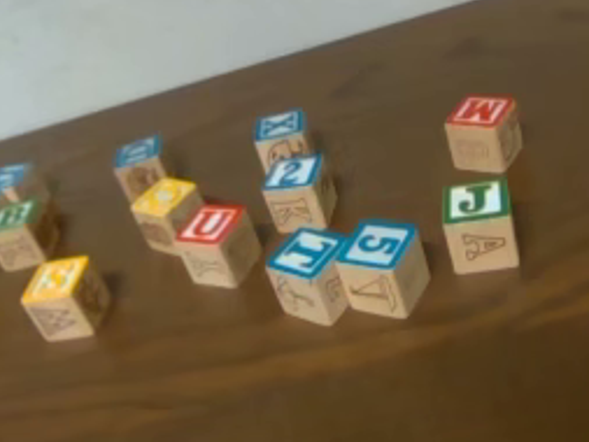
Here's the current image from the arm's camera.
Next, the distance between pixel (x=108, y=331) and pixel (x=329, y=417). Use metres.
Roughly 0.143 meters.
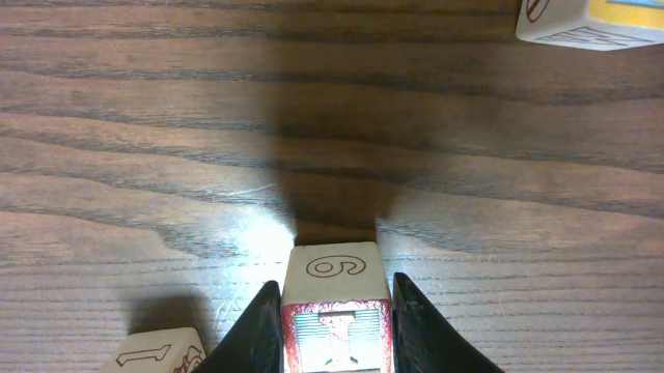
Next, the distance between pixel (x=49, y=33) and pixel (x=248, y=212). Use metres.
Roughly 0.082 meters.
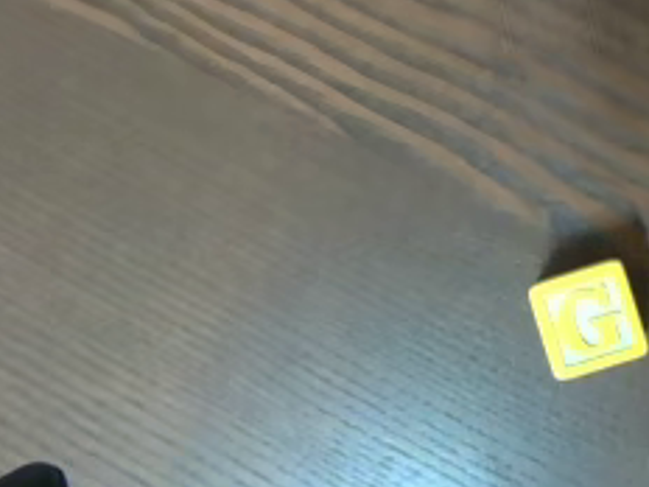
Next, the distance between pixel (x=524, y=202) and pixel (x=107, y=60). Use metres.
Roughly 0.159 meters.
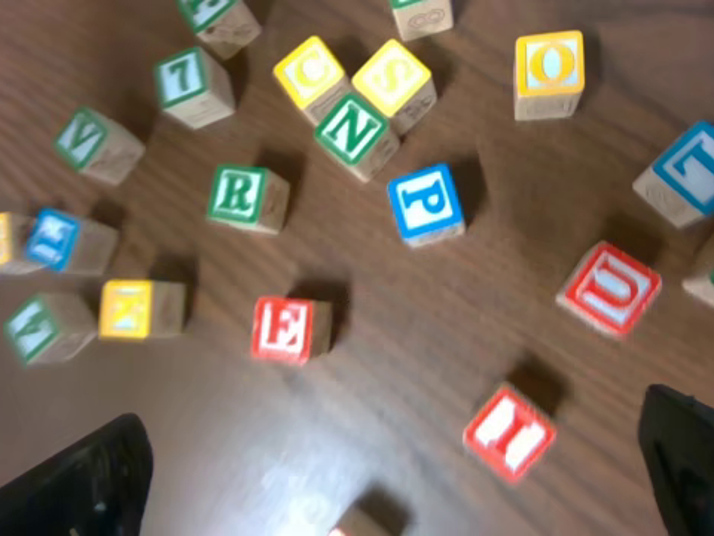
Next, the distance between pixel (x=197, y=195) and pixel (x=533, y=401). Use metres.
Roughly 0.221 meters.
